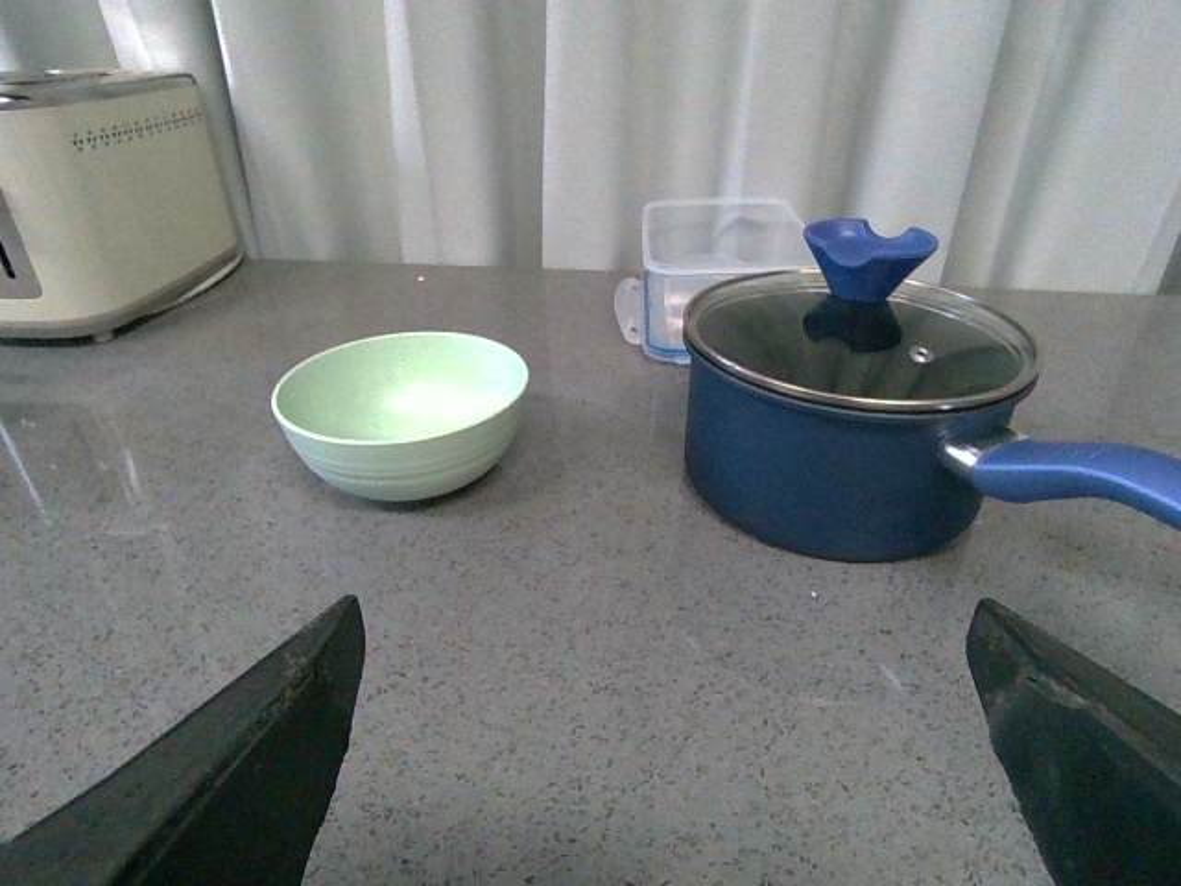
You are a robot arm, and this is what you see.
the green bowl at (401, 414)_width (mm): 118
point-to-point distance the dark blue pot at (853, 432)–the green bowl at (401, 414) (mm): 263
